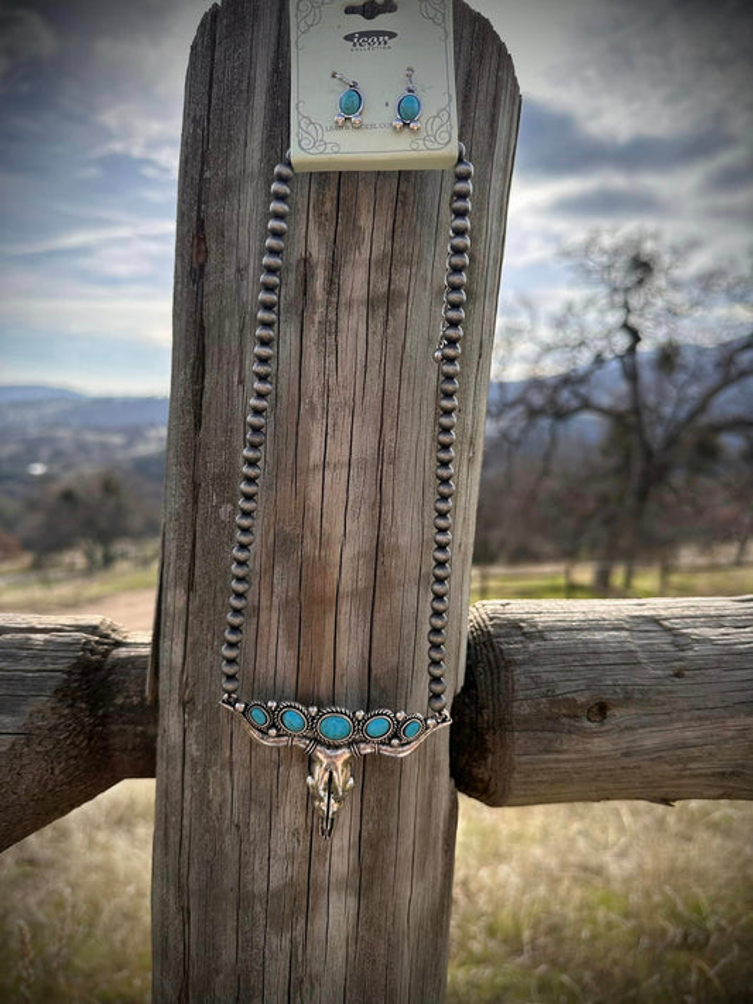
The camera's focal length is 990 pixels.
Report the depth value at the necklace located at [312, 720]. (Unit: mm) Answer in a sentence.
The distance between the lens and the necklace located at [312, 720] is 394 mm.
what is distance of pixel [469, 55] to the camera
(Unit: mm) Answer in a sentence.
The scene depth at pixel [469, 55] is 386 mm.
What's the distance from my viewpoint to the silver pendant bar in mm? Answer in a sentence.
In this image, the depth of the silver pendant bar is roughly 396 mm.
